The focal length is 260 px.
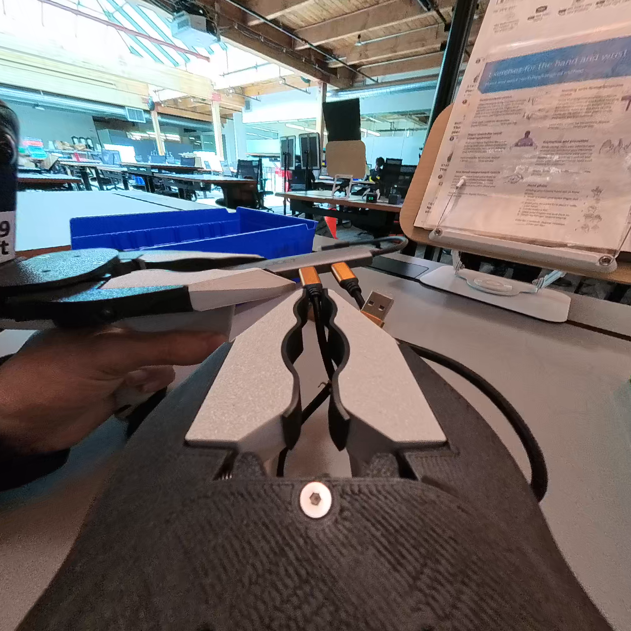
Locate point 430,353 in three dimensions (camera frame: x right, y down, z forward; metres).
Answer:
(0.061, 0.020, 0.142)

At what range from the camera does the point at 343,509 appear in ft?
0.159

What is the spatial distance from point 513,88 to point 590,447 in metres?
0.477

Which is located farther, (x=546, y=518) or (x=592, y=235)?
(x=592, y=235)

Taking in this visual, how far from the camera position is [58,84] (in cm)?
457.8

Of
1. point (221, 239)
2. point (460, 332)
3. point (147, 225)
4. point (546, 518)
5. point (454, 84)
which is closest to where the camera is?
point (546, 518)

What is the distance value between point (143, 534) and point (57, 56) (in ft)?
23.621

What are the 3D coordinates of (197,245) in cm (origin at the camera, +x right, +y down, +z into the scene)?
(-13.0, -7.7, 29.0)

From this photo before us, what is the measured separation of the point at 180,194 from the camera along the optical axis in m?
3.777

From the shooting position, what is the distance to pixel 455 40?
65.5 cm

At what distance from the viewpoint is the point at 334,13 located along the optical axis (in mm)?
4857

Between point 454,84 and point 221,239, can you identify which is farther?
point 454,84

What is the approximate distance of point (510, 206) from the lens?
1.220 ft

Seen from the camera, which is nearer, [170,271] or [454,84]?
[170,271]

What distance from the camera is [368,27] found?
4696 mm

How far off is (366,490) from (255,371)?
4.6 cm

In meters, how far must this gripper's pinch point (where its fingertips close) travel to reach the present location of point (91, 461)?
0.186

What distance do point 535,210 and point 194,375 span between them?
462mm

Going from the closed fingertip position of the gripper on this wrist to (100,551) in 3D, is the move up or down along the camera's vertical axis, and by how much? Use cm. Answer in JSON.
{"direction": "down", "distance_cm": 5.6}

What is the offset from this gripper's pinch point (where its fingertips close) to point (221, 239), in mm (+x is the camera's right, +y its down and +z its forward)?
(-111, -75, 158)

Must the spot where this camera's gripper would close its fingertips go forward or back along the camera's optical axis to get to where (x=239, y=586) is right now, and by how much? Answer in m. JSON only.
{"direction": "back", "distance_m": 0.113}

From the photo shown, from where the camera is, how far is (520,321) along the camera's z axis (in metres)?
0.389

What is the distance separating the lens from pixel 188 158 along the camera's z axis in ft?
14.060

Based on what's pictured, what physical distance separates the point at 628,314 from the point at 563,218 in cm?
24.2

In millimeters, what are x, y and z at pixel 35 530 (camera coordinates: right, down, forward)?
(-149, 114, 141)

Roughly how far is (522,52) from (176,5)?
591.1cm

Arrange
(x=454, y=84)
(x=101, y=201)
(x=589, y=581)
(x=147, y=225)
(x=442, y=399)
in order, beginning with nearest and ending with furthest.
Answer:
1. (x=442, y=399)
2. (x=589, y=581)
3. (x=147, y=225)
4. (x=454, y=84)
5. (x=101, y=201)
